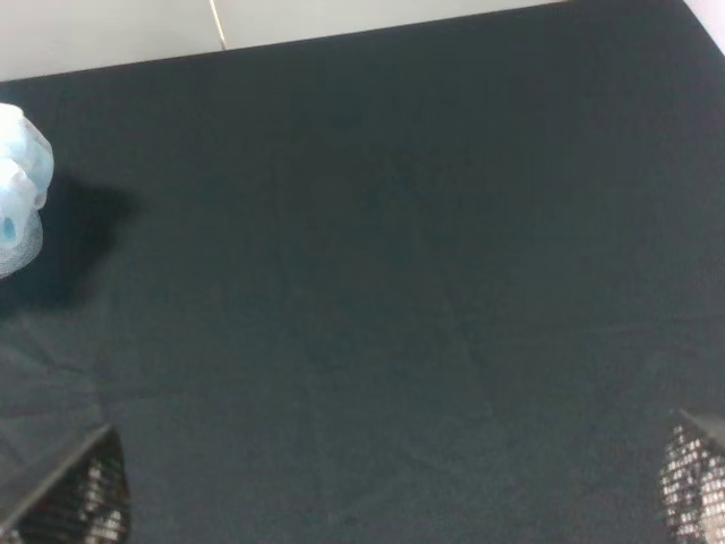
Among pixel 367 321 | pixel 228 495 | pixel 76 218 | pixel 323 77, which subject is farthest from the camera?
pixel 323 77

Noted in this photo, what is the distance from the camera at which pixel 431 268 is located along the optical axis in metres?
0.484

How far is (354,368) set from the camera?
0.436 m

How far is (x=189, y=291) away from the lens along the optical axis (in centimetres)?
48.2

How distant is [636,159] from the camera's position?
0.538m

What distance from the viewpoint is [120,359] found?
449 mm

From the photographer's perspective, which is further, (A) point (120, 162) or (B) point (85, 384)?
(A) point (120, 162)

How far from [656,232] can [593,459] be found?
184 millimetres

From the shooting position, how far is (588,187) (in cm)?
52.2

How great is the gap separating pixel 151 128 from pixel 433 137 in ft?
0.795

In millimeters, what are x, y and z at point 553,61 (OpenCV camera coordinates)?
(168, -189, 622)

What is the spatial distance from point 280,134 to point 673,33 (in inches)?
14.58

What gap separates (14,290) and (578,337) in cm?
38.7

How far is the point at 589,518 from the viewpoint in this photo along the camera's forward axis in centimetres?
37.0

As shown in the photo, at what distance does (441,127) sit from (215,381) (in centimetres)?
28.4

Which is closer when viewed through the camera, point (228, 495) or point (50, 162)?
point (228, 495)

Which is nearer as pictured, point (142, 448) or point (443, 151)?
point (142, 448)

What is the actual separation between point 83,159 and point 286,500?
13.70 inches

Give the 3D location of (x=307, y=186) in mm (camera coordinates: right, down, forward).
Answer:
(-45, -68, 543)

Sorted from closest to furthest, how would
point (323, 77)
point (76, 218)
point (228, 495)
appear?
point (228, 495), point (76, 218), point (323, 77)

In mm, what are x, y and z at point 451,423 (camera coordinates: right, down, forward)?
(51, 89, 409)

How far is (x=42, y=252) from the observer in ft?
1.679

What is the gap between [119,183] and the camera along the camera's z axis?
1.824 feet
